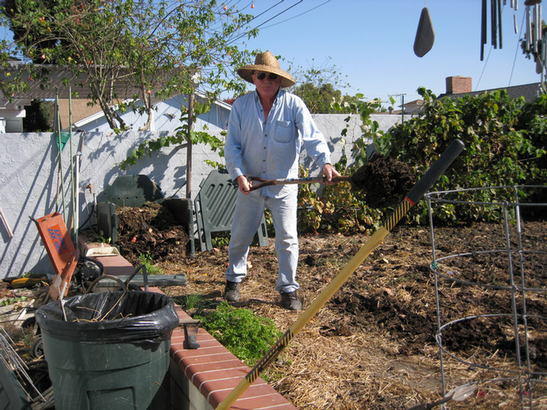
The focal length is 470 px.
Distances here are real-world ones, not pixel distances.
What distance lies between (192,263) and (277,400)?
3682 mm

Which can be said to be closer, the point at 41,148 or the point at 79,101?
the point at 41,148

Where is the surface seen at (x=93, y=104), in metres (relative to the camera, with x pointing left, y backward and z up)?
(2.91, -7.57, 1.63)

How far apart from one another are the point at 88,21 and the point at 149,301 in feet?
18.6

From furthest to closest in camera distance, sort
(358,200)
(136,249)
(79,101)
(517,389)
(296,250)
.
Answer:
(79,101), (358,200), (136,249), (296,250), (517,389)

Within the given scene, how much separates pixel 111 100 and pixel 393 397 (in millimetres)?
6675

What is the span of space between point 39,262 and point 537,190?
7645 mm

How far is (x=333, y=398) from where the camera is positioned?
2.39 metres

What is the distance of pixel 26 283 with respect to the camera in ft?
17.1

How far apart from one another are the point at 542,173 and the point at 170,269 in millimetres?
6155

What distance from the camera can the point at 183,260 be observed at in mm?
5668

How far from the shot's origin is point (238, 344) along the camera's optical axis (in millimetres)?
2900

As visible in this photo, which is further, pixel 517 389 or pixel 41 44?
pixel 41 44

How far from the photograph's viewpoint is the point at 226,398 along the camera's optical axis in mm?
1855

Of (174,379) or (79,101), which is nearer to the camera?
(174,379)

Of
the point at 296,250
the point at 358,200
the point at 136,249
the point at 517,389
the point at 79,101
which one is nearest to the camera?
the point at 517,389

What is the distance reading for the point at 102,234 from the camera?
5703 millimetres

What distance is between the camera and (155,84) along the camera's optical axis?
26.6ft

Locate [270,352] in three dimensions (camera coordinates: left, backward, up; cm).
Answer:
(1, -180, -57)

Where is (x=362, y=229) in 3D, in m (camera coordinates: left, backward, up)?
(-1.31, -6.87, -0.36)

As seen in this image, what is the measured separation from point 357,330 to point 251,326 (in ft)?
2.75

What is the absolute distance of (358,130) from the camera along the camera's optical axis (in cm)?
756

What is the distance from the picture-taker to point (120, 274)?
4199 millimetres
